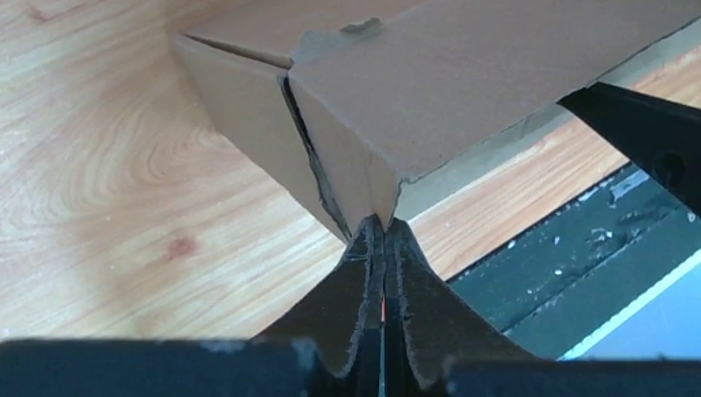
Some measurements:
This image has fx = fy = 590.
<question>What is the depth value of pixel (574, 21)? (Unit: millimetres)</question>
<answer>152 mm</answer>
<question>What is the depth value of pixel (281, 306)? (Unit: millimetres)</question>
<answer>380 mm</answer>
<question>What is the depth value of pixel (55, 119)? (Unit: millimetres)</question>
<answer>307 mm</answer>
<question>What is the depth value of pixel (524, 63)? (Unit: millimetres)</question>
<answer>143 mm</answer>
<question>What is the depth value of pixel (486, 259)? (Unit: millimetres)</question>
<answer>434 mm</answer>
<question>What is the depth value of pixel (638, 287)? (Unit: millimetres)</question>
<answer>500 mm</answer>
